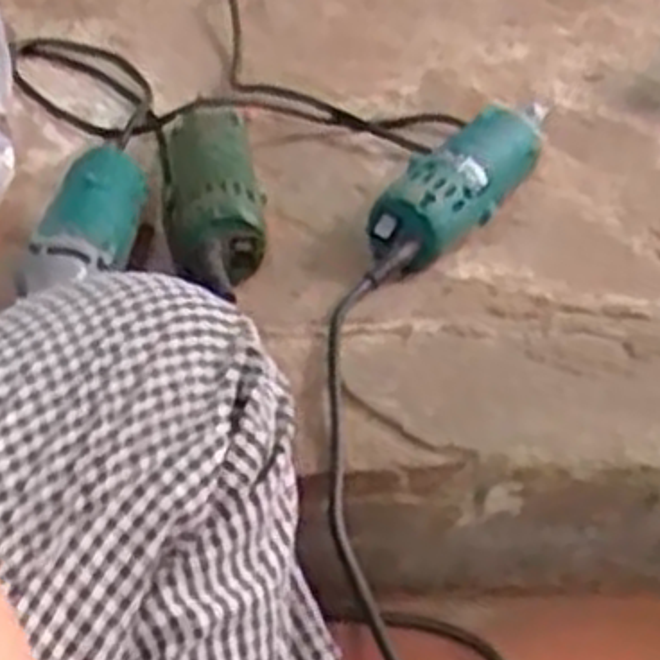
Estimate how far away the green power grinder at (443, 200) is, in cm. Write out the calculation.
Opposite edges: (369, 247), (543, 115)
Actual span ≈ 14.0 cm
Apparent span = sqrt((543 - 369)^2 + (247 - 115)^2) = 218 px
Focal length ≈ 1290 px
Distance from the camera = focal length * actual span / apparent span = 1290 * 14.0 / 218 = 82.8 cm
